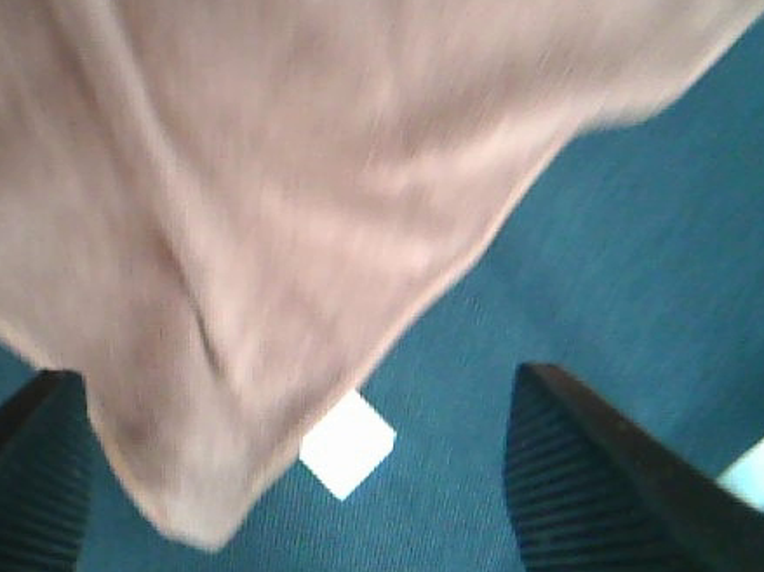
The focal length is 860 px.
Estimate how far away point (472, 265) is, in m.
0.306
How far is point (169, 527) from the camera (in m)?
0.301
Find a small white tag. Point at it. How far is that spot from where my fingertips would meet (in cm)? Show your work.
Where the fingertips would meet: at (295, 428), depth ≈ 12.1 cm
Small white tag: at (352, 440), depth ≈ 31.1 cm
Forward = object depth - fingertip depth = 31.1 - 12.1 = 19.0 cm
Right of the fingertips ≈ 2.0 cm
Down from the fingertips ≈ 5.4 cm
Straight-line distance = √(forward² + right² + down²) = √(19.0² + 2.0² + 5.4²) = 19.9 cm
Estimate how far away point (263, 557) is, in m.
0.314
